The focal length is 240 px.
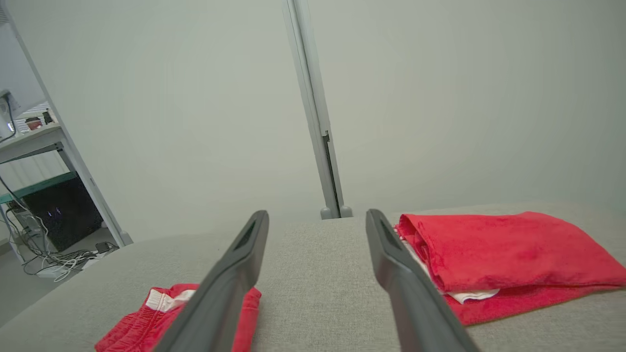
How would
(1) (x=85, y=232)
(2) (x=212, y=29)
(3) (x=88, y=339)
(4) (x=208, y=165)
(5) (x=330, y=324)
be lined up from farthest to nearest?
(1) (x=85, y=232) → (4) (x=208, y=165) → (2) (x=212, y=29) → (3) (x=88, y=339) → (5) (x=330, y=324)

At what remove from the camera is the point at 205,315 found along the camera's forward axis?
0.061 meters

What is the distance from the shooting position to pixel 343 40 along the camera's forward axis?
2.092 ft

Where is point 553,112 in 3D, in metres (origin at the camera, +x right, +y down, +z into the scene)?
(0.646, -0.227, 0.614)

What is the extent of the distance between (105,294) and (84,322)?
2.62 inches

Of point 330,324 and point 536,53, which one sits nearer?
point 330,324

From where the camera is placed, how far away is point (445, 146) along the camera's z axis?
27.66 inches

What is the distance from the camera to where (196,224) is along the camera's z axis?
1.006 metres

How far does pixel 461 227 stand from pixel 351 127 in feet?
1.636

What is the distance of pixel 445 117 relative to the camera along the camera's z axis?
2.199ft

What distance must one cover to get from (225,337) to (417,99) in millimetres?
745

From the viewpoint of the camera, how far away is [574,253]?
0.801 feet

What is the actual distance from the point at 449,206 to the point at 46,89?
1.520 meters

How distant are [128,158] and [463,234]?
1124 millimetres

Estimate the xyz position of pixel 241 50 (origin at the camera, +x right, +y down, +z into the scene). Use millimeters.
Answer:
(-208, -428, 695)

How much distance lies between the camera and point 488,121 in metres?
0.654

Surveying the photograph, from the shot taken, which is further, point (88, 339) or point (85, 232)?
point (85, 232)

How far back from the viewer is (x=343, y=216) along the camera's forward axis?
83.8cm

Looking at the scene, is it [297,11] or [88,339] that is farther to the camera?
[297,11]

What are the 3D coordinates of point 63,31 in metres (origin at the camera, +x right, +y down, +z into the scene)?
(-0.839, -0.559, 0.751)

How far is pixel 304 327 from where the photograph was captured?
0.846 ft

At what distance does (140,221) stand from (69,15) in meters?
0.780

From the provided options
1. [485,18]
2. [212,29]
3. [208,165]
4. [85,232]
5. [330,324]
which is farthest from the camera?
[85,232]
